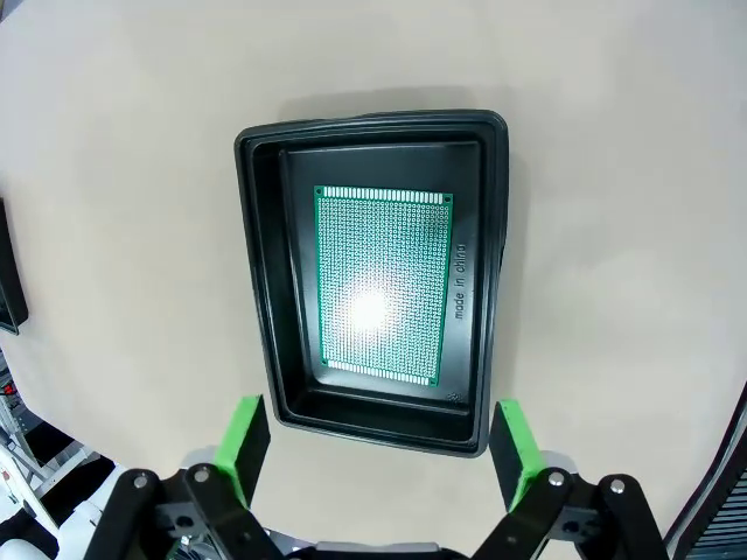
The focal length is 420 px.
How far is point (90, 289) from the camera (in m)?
0.34
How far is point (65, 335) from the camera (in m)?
0.39
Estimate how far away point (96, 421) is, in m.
0.43
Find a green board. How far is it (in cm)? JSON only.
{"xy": [382, 238], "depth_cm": 23.6}
